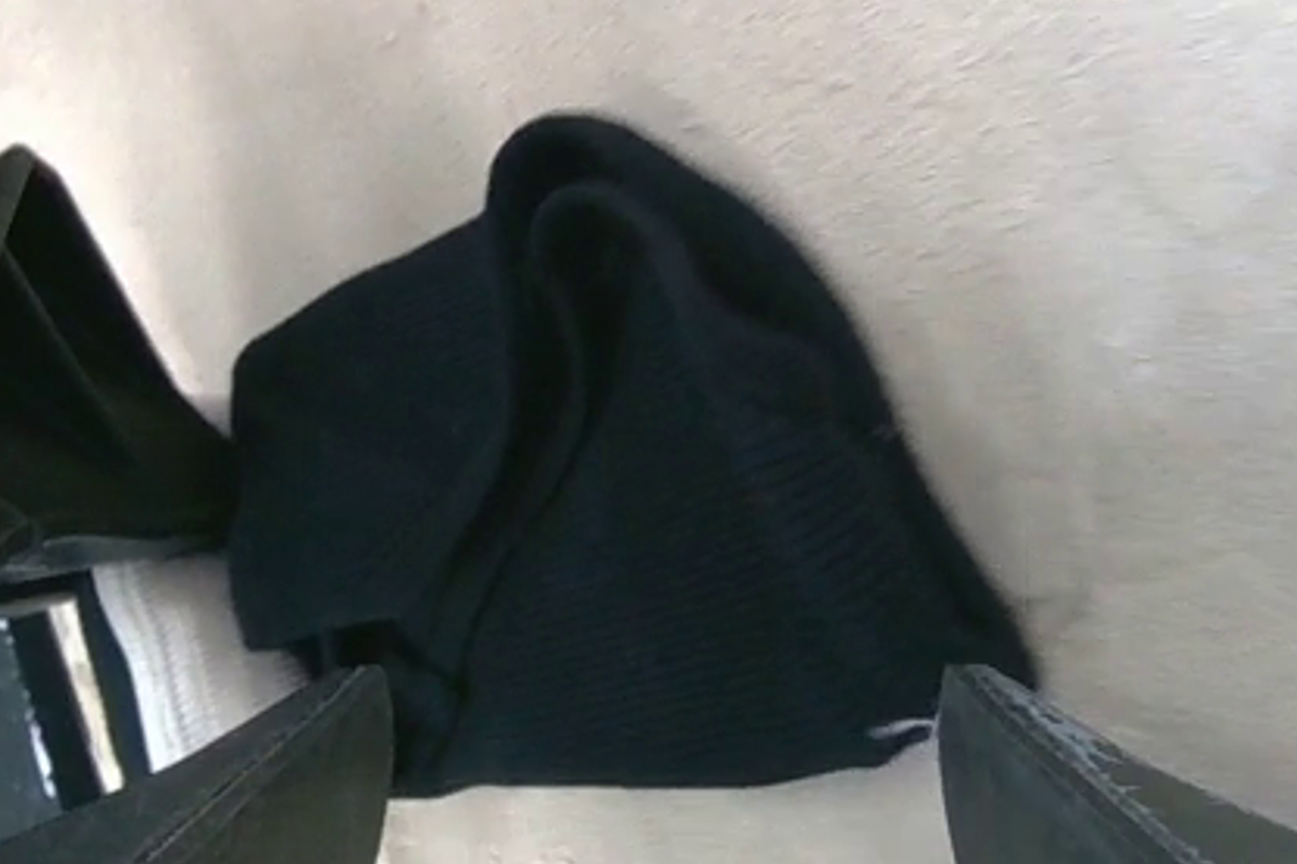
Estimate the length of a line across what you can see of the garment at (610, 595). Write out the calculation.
True size ≈ 9.5 cm
Endpoints: (420, 249), (715, 785)
Size in the image = √((715 - 420)² + (785 - 249)²) = 612 px
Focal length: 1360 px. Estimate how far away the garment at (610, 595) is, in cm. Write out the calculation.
Depth = focal length · true size / size in the image = 1360 · 9.5 / 612 = 21.1 cm
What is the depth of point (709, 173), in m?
0.19
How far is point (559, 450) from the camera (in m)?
0.20
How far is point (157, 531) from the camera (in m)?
0.22
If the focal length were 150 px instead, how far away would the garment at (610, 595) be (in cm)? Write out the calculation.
Depth = focal length · true size / size in the image = 150 · 9.5 / 612 = 2.3 cm
